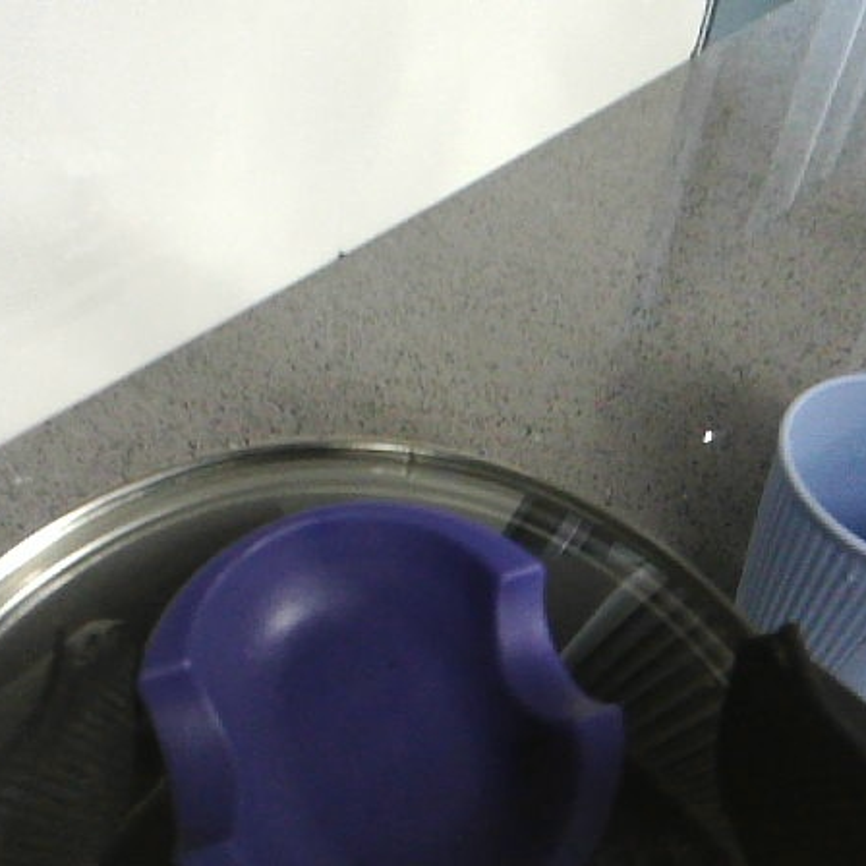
<question>Compute the x-y correction (tool frame, no approach) needed to point the gripper at the blue knob near (372, 718).</question>
<answer>Left by 0.9 cm, down by 1.1 cm</answer>
<question>How far ahead of your fingertips is the blue knob near (372, 718), counting only the way the gripper faces?</question>
<answer>Roughly 1.0 cm</answer>
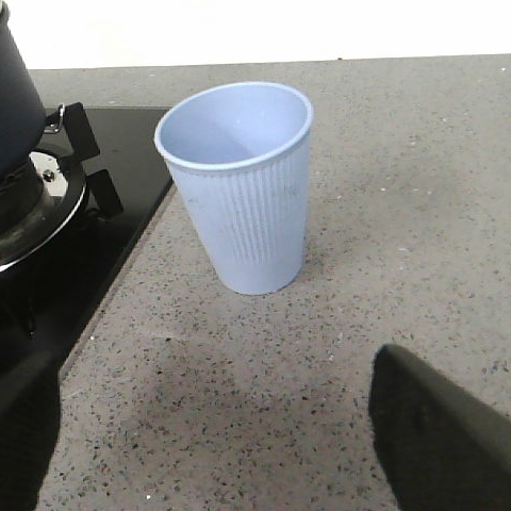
<question>Compute the x-y correction (tool frame, no approach) needed to point the gripper at the light blue ribbed cup.</question>
<answer>Right by 1.3 cm, up by 0.0 cm</answer>
<question>How far ahead of your fingertips is the light blue ribbed cup, counting only the way the gripper faces?</question>
<answer>Roughly 14.9 cm</answer>
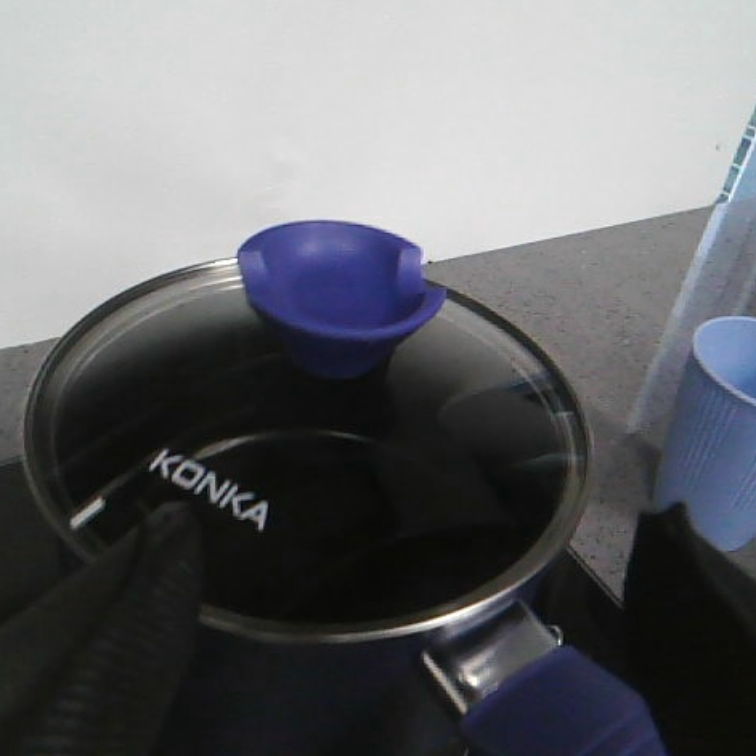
<question>Compute the x-y correction (tool frame, no approach) needed to point the gripper at the pot handle near (549, 718).</question>
<answer>Right by 3.0 cm, down by 7.2 cm</answer>
<question>How far ahead of your fingertips is the pot handle near (549, 718), counting only the way the gripper faces?</question>
<answer>Roughly 4.2 cm</answer>
